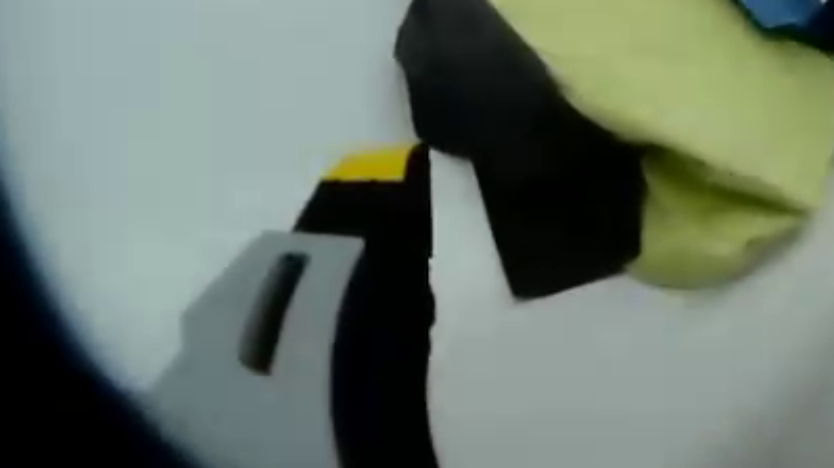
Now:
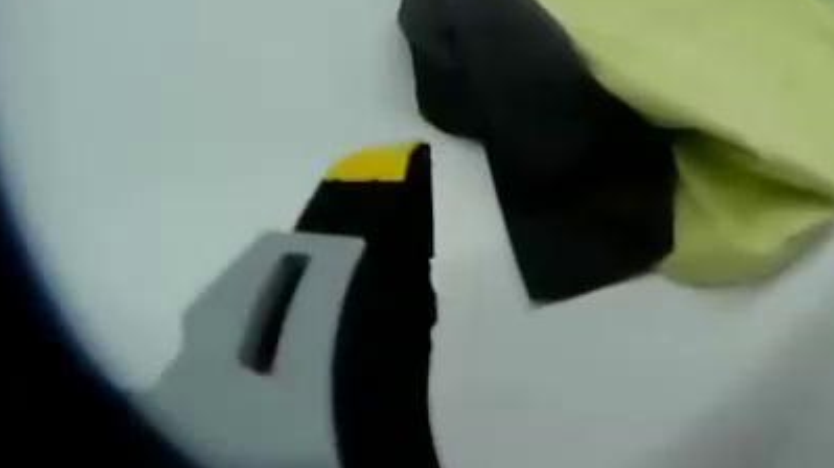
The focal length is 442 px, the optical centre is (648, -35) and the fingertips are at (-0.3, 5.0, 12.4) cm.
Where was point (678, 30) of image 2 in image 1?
[649, 54]
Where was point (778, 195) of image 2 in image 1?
[740, 204]
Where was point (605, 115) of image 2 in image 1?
[575, 133]
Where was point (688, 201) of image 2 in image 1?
[656, 210]
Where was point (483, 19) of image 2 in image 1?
[469, 50]
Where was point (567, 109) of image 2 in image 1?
[541, 127]
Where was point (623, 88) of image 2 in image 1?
[592, 108]
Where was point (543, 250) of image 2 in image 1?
[527, 253]
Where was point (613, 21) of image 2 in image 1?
[586, 47]
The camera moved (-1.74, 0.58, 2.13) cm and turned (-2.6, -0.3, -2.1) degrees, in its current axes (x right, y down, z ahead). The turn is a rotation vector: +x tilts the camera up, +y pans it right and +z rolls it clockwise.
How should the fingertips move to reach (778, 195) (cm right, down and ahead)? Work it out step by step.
Match in image 1: (740, 204)
Lens distortion: too large to triangulate
Depth by eye ≈ 17.0 cm
Right of the camera ≈ 5.8 cm
Down from the camera ≈ 10.2 cm
Offset = (right, down, depth) − fingertips = (5.8, 10.2, 17.0) − (-0.3, 5.0, 12.4) = (6.1, 5.2, 4.6) cm
If I closed now, would that point be between the fingertips? no
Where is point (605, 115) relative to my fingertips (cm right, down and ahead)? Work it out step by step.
Match in image 1: (575, 133)
Lens distortion: too large to triangulate
Depth by eye ≈ 17.8 cm
Right of the camera ≈ -1.8 cm
Down from the camera ≈ 6.4 cm
Offset = (right, down, depth) − fingertips = (-1.8, 6.4, 17.8) − (-0.3, 5.0, 12.4) = (-1.5, 1.4, 5.4) cm
If I closed now, would that point be between the fingertips? no
